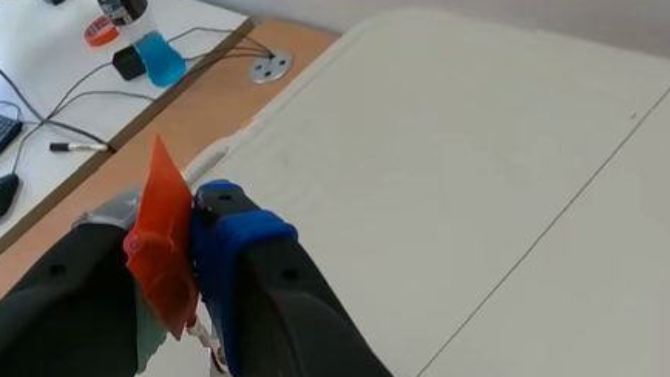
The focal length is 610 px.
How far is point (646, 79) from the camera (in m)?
0.412
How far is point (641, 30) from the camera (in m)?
0.565
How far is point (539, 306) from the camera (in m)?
0.346
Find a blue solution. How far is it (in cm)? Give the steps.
Position in the image: (164, 62)
Endpoints: (138, 40), (178, 80)
Span in the image = √((178 − 138)² + (80 − 40)²) = 57 px
Actual span ≈ 9.2 cm
Depth = focal length × actual span ÷ span in the image = 610 × 9.2 ÷ 57 = 98.5 cm
